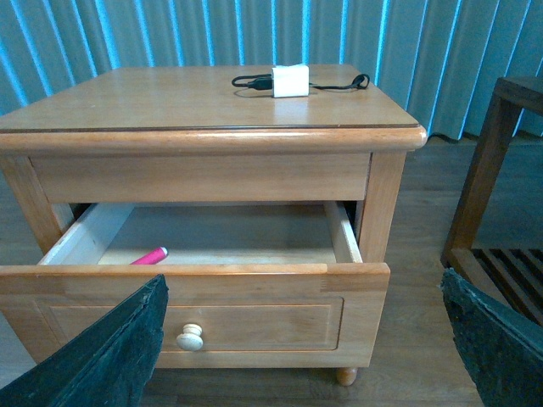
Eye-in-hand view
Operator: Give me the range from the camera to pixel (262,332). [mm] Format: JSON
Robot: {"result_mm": 346}
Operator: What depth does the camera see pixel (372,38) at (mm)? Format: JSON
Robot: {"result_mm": 1508}
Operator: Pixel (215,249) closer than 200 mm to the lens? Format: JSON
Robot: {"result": false}
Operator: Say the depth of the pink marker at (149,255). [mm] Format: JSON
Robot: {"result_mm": 476}
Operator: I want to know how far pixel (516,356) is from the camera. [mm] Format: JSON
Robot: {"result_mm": 73}
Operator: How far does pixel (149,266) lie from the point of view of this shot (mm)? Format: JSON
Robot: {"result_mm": 312}
